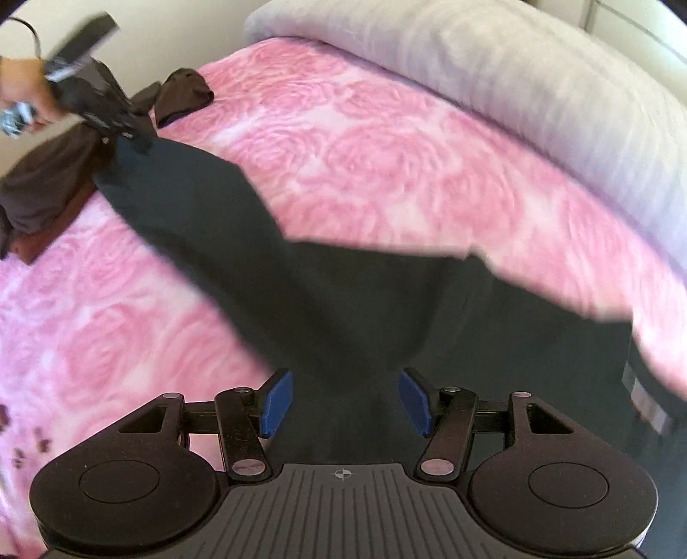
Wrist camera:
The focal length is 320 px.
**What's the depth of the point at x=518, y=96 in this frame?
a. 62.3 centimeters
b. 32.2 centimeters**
b

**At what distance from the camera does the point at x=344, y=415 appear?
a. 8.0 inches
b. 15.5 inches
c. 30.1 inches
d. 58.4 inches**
a

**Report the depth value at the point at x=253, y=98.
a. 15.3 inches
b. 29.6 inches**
a

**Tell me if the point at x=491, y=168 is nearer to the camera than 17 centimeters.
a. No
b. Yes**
a

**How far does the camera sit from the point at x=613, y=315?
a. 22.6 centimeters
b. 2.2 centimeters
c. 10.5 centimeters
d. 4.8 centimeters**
a

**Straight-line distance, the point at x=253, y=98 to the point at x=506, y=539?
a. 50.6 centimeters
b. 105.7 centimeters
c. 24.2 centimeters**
a

